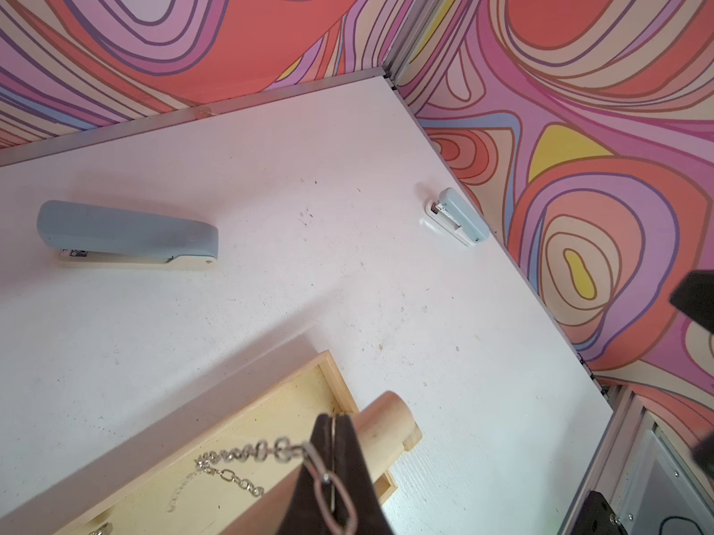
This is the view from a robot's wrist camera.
The point at (289,265) sits thirty-nine centimetres from the camera.
The z-distance from the camera to the point at (481,180) is sixty-three centimetres.
The point at (142,161) is at a depth of thirty-five centimetres.
Measured from the camera, the point at (247,264) is thirty-six centimetres away.
Looking through the camera, the point at (662,398) is about fifty-seven centimetres away.
Out of the point at (495,141) and the point at (232,410), the one further from the camera is the point at (495,141).
The Euclidean distance from the point at (481,180) to the point at (142,161) measures fifty-nine centimetres.
The distance from the point at (232,410) to the point at (289,265) is seventeen centimetres.
